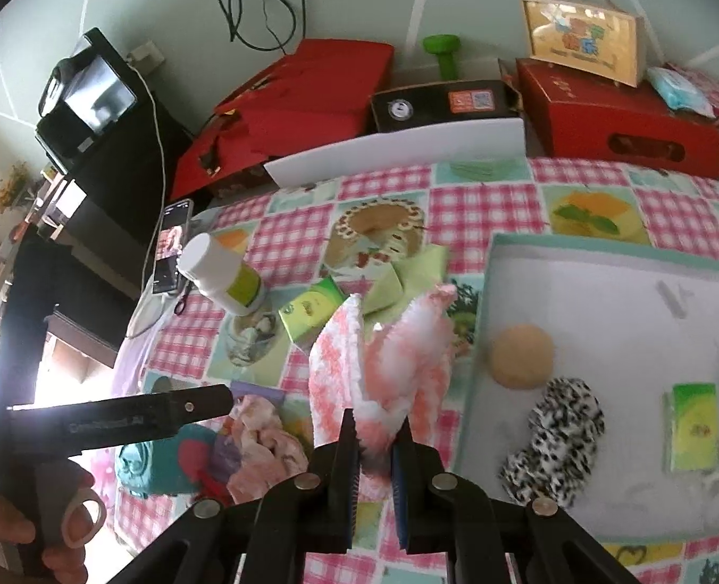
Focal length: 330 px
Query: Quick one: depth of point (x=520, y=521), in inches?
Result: ~2.1 inches
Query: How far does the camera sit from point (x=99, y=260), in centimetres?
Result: ~75.7 centimetres
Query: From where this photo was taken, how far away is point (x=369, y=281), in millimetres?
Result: ~323 millimetres
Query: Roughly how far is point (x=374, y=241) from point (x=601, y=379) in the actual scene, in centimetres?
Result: ~25.8 centimetres
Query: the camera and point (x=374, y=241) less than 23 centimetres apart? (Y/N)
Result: N
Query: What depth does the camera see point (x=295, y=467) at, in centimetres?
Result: ~23.1 centimetres
